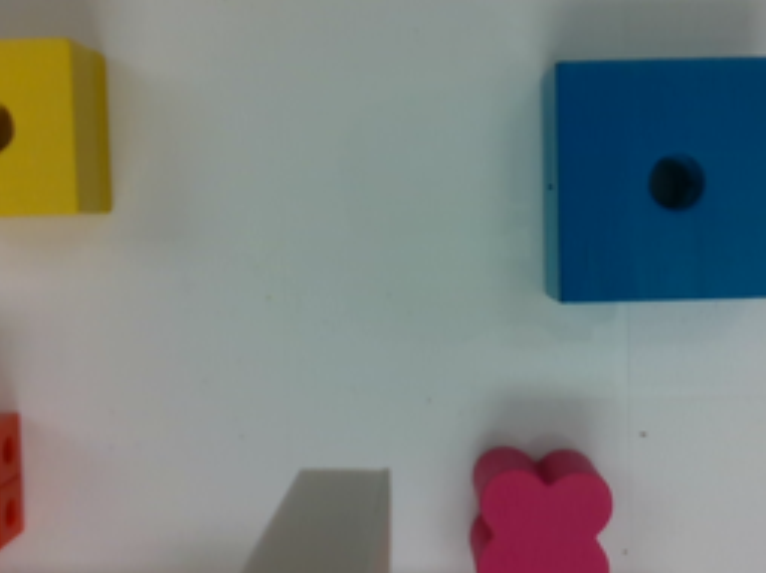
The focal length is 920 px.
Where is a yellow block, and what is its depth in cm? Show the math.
Location: (31, 146)
Opposite edges: (31, 40), (31, 212)
Size in pixels = 212 - 40 = 172 px
Actual size ≈ 4.8 cm
Depth = focal length * actual size / size in pixels = 920 * 4.8 / 172 = 25.7 cm
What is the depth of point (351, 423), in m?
0.296
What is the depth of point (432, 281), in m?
0.295
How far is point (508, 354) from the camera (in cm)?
29.7
